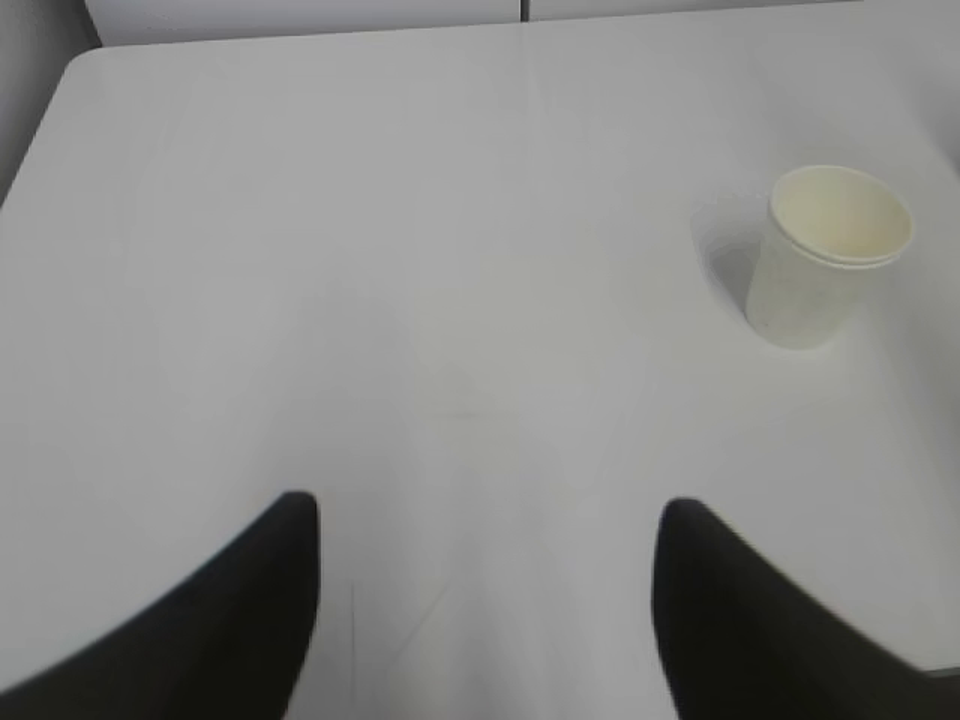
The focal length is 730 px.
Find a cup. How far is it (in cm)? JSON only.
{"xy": [837, 225], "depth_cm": 39.1}
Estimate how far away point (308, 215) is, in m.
0.502
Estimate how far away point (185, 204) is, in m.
0.509
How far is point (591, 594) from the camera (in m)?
0.336
